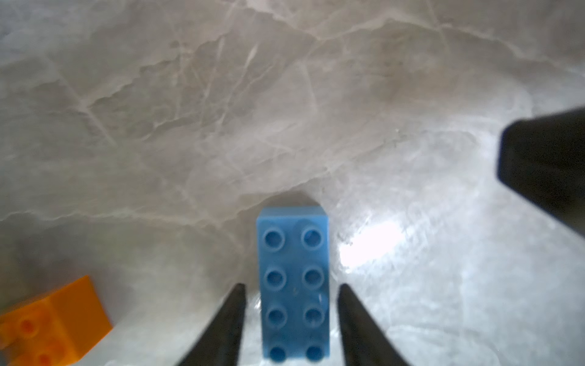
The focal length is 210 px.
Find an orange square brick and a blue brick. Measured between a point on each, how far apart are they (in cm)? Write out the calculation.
Orange square brick: pixel (51, 329), depth ≈ 9.5 cm
Blue brick: pixel (291, 229), depth ≈ 9.0 cm
Difference in the image plane ≈ 12.0 cm
Depth difference = 9.5 - 9.0 = 0.5 cm
Straight-line distance = sqrt(difference in the image plane^2 + depth difference^2) = sqrt(12.0^2 + 0.5^2) = 12.0 cm
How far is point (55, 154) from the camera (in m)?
0.105
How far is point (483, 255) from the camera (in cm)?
11.1
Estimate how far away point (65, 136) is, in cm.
10.4
